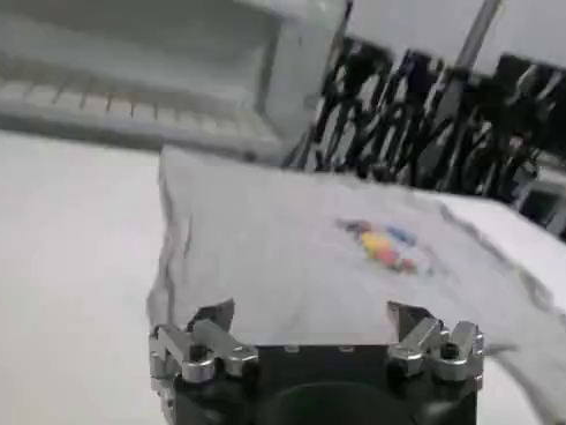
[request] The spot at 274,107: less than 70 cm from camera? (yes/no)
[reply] no
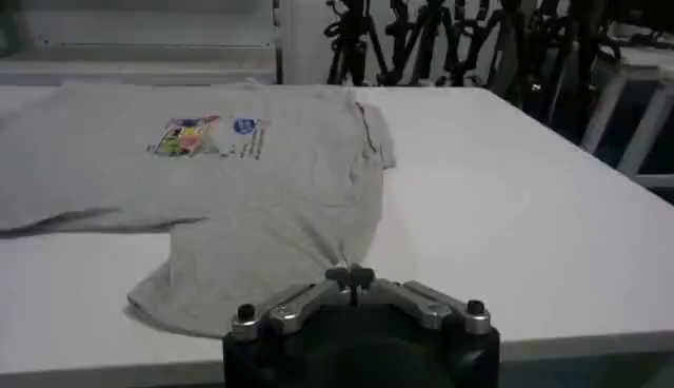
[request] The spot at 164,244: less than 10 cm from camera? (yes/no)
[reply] no
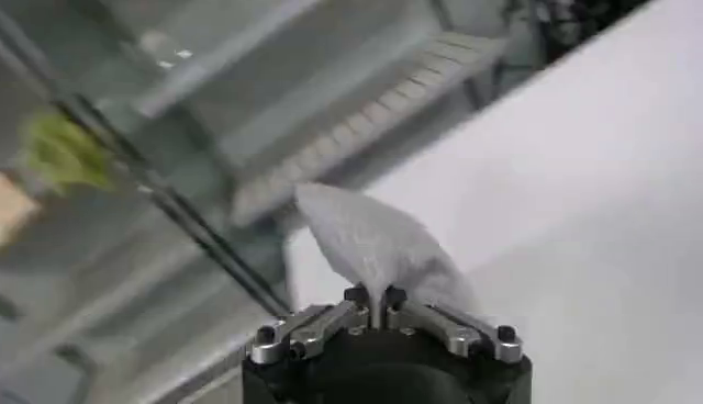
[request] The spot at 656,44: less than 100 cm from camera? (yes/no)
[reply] yes
